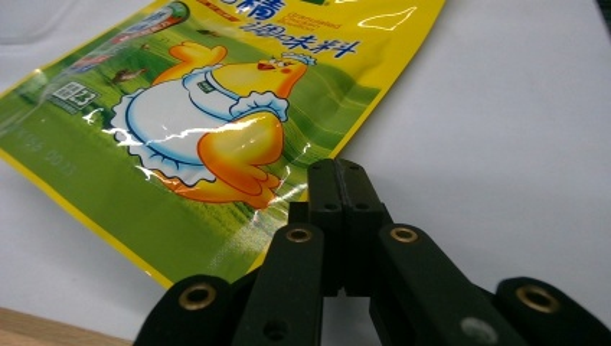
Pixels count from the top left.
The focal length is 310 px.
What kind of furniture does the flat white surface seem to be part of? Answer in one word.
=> Table
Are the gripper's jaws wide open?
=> No, the gripper's jaws are closed together.
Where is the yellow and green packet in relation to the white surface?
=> The packet is lying on top of the white surface.
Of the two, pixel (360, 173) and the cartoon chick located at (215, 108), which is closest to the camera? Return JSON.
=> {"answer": "pixel (360, 173)"}
